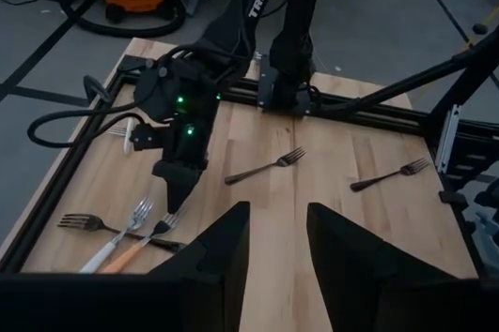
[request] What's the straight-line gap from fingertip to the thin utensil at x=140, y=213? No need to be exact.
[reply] 44 centimeters
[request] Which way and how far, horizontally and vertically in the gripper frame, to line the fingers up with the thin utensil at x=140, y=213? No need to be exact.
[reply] 20 centimeters left and 19 centimeters down
